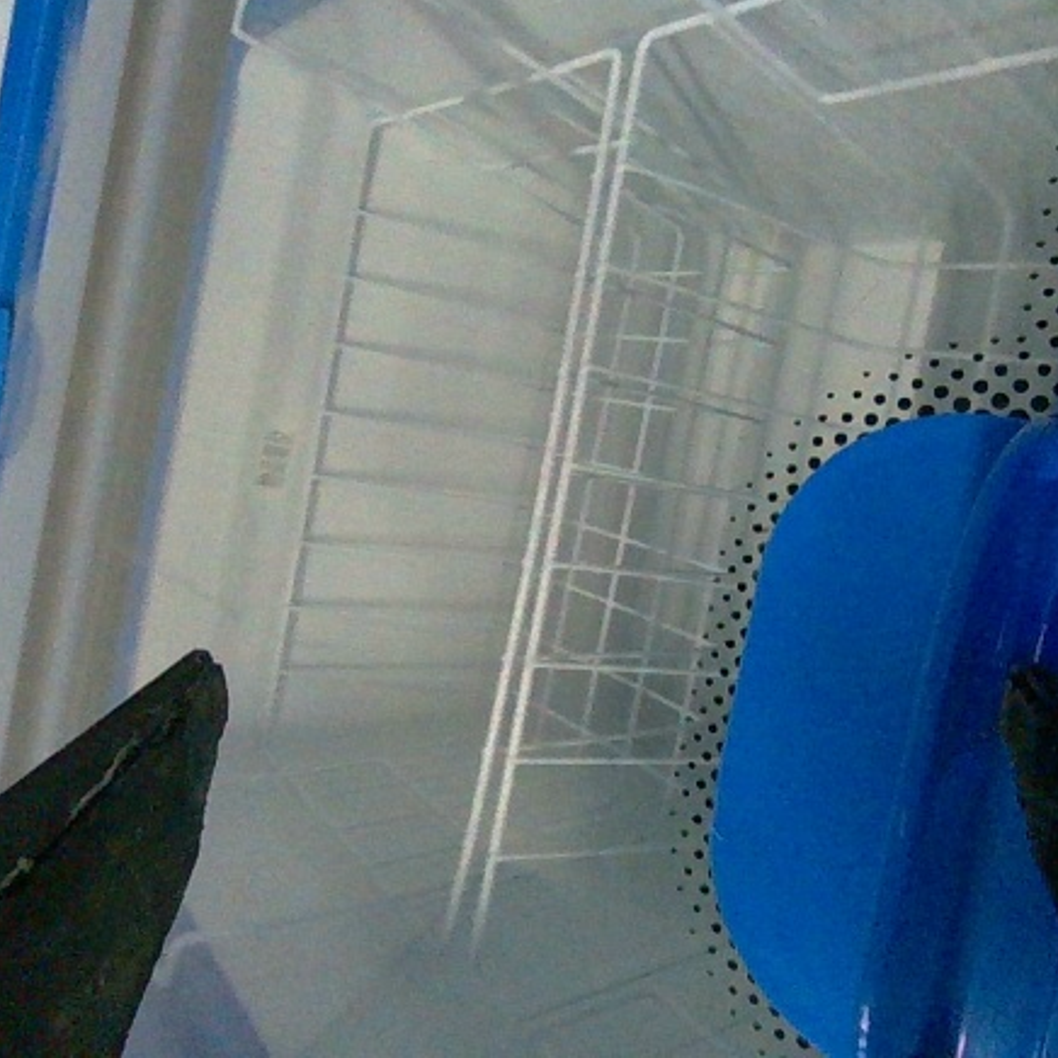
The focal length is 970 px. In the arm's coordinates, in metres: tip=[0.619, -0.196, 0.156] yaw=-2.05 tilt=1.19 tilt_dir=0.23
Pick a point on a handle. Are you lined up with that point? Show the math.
Handle: at (884, 717)
Where the gripper would land if it went straight down: (812, 704)
Gap right in the picture ~ 0.010 m
Gap up in the picture ~ -0.002 m
Picture right, in the arm's axes = (cos(yaw), sin(yaw)) = (cos(-2.05), sin(-2.05)) = (-0.461, -0.887)
Picture up, in the arm's axes = (-sin(yaw), cos(yaw)) = (0.887, -0.461)
Move = gap right * picture right + gap up * picture up = 0.010 * (-0.461, -0.887) + (-0.002) * (0.887, -0.461) = (-0.006, -0.008) m
Target = tip + move = (0.619, -0.196) + (-0.006, -0.008) = (0.613, -0.204) m
Distance to move = sqrt((-0.006)**2 + (-0.008)**2) = 0.010 m
Lined up (within 0.02 m)? 0.010 < 0.02, so yes
